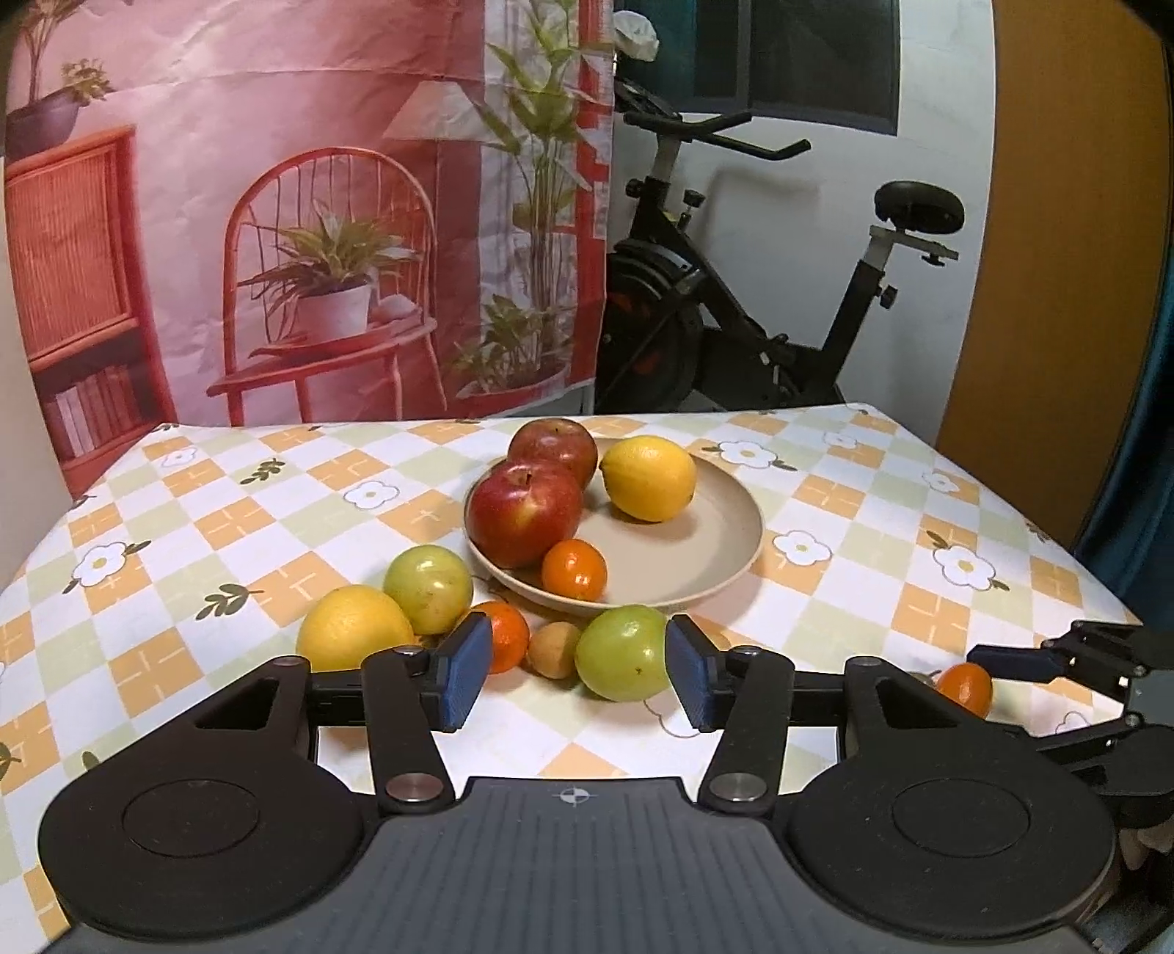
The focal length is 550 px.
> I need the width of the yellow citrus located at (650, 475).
About 60 mm.
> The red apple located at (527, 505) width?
About 68 mm.
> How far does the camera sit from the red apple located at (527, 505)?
About 293 mm.
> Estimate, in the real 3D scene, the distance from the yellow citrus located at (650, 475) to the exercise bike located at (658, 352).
About 1115 mm.
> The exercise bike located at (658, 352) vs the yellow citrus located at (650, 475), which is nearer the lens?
The yellow citrus.
